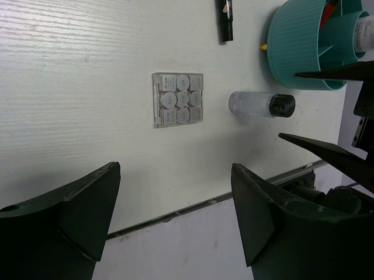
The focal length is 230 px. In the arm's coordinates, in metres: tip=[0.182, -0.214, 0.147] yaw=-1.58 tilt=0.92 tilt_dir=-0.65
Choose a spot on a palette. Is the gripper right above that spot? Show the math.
Palette: at (178, 98)
Where the gripper would land: (103, 139)
Offset right in the image ~ 0.092 m
Offset up in the image ~ 0.044 m
Image right, in the arm's axes = (cos(yaw), sin(yaw)) = (cos(-1.58), sin(-1.58)) = (-0.009, -1.000)
Image up, in the arm's axes = (-sin(yaw), cos(yaw)) = (1.000, -0.009)
Move = offset right * image right + offset up * image up = 0.092 * (-0.009, -1.000) + 0.044 * (1.000, -0.009) = (0.043, -0.092) m
New position = tip + move = (0.182, -0.214) + (0.043, -0.092) = (0.225, -0.306) m
Distance to move = sqrt(0.043**2 + (-0.092)**2) = 0.102 m
Lined up (within 0.02 m)? 0.102 >= 0.02, so no
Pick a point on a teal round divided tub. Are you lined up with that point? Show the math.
Teal round divided tub: at (304, 47)
Where the gripper would land: (103, 139)
Offset right in the image ~ 0.251 m
Offset up in the image ~ 0.113 m
Image right, in the arm's axes = (cos(yaw), sin(yaw)) = (cos(-1.58), sin(-1.58)) = (-0.009, -1.000)
Image up, in the arm's axes = (-sin(yaw), cos(yaw)) = (1.000, -0.009)
Move = offset right * image right + offset up * image up = 0.251 * (-0.009, -1.000) + 0.113 * (1.000, -0.009) = (0.111, -0.252) m
New position = tip + move = (0.182, -0.214) + (0.111, -0.252) = (0.293, -0.466) m
Distance to move = sqrt(0.111**2 + (-0.252)**2) = 0.275 m
Lined up (within 0.02 m)? 0.275 >= 0.02, so no
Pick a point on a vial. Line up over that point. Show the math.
Vial: at (257, 104)
Where the gripper would land: (103, 139)
Offset right in the image ~ 0.192 m
Offset up in the image ~ 0.036 m
Image right, in the arm's axes = (cos(yaw), sin(yaw)) = (cos(-1.58), sin(-1.58)) = (-0.009, -1.000)
Image up, in the arm's axes = (-sin(yaw), cos(yaw)) = (1.000, -0.009)
Move = offset right * image right + offset up * image up = 0.192 * (-0.009, -1.000) + 0.036 * (1.000, -0.009) = (0.034, -0.192) m
New position = tip + move = (0.182, -0.214) + (0.034, -0.192) = (0.216, -0.406) m
Distance to move = sqrt(0.034**2 + (-0.192)**2) = 0.195 m
Lined up before the move (within 0.02 m)? 0.195 >= 0.02, so no
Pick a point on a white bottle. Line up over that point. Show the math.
White bottle: at (364, 31)
Where the gripper would land: (103, 139)
Offset right in the image ~ 0.295 m
Offset up in the image ~ 0.128 m
Image right, in the arm's axes = (cos(yaw), sin(yaw)) = (cos(-1.58), sin(-1.58)) = (-0.009, -1.000)
Image up, in the arm's axes = (-sin(yaw), cos(yaw)) = (1.000, -0.009)
Move = offset right * image right + offset up * image up = 0.295 * (-0.009, -1.000) + 0.128 * (1.000, -0.009) = (0.125, -0.296) m
New position = tip + move = (0.182, -0.214) + (0.125, -0.296) = (0.307, -0.510) m
Distance to move = sqrt(0.125**2 + (-0.296)**2) = 0.321 m
Lined up before the move (within 0.02 m)? 0.321 >= 0.02, so no
